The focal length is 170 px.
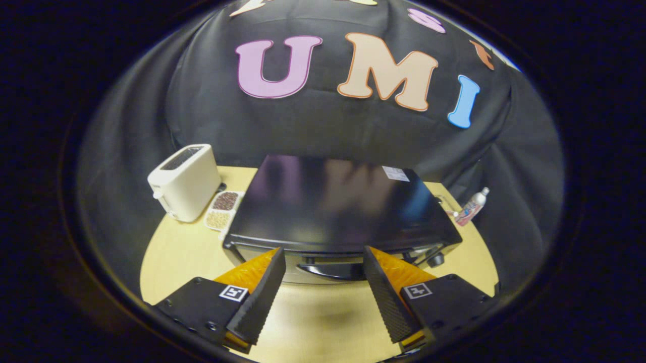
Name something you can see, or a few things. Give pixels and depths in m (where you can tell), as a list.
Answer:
- toaster oven [333, 212]: 0.207 m
- table [176, 252]

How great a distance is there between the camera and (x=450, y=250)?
0.652 ft

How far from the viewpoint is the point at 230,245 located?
146 mm

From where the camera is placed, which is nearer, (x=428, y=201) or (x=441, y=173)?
(x=428, y=201)

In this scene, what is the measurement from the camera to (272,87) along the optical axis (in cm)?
44.4

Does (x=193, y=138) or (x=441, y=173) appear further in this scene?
(x=441, y=173)

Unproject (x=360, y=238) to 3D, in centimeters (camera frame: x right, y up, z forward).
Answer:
(3.7, -6.6, 17.7)

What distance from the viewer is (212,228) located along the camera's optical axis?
1.084ft

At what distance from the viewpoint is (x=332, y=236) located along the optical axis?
0.175 meters

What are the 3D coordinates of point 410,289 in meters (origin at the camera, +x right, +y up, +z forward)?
(0.045, -0.064, 0.065)

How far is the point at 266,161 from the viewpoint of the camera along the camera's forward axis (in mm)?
293

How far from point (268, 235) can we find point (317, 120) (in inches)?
20.00

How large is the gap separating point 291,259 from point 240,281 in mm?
86

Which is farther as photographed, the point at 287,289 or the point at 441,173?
the point at 441,173

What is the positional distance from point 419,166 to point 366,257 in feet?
2.286

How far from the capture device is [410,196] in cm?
26.1

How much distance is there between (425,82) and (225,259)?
2.851 ft

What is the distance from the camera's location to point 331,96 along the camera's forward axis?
47.6cm
